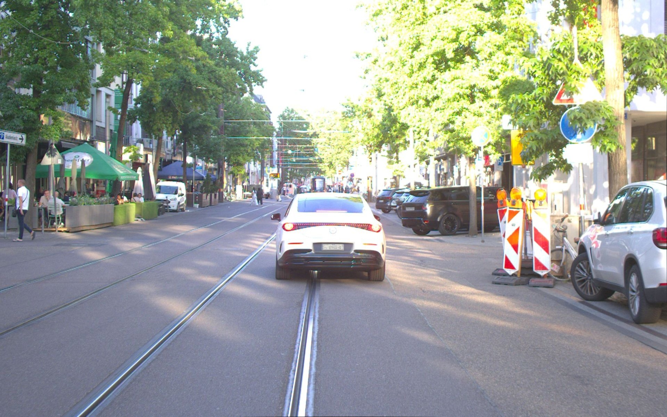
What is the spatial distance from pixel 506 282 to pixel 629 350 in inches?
326

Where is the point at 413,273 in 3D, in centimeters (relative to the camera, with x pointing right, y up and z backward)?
(153, -127, -2199)

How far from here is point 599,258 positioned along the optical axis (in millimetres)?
16945

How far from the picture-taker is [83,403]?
8.40 m

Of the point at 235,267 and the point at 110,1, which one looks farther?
the point at 110,1

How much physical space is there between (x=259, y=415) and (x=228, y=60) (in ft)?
202

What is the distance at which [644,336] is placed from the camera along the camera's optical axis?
13.2m

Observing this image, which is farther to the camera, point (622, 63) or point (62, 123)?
point (62, 123)

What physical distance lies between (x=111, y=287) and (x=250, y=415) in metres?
10.5

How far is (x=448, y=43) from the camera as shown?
39.5m

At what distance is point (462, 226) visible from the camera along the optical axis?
4185 cm

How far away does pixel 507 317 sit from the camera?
14738 mm

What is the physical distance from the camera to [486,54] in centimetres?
4154

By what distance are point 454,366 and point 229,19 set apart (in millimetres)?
61671

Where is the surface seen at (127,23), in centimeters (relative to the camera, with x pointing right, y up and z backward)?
(-645, 568, -3766)

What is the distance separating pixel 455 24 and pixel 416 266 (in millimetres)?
17595

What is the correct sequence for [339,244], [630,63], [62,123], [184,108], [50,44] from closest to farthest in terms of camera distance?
[339,244]
[630,63]
[50,44]
[62,123]
[184,108]

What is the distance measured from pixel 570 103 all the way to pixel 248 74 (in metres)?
48.7

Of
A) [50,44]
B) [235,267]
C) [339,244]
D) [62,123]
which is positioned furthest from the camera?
[62,123]

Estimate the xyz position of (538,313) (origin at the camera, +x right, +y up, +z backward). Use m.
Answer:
(2.67, -1.40, -15.34)

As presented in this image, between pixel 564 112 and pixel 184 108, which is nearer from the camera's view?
pixel 564 112

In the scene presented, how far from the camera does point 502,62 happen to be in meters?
40.1

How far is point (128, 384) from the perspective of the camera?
933 cm
